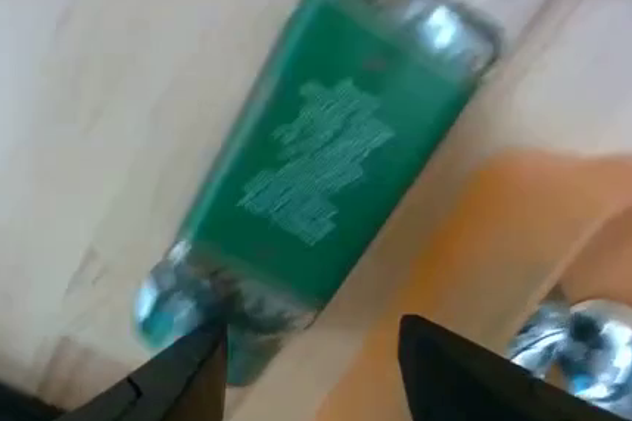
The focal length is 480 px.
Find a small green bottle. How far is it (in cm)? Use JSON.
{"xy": [383, 55], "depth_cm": 9.4}
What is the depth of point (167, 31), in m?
0.132
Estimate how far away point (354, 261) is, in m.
0.112
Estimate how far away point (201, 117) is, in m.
0.141
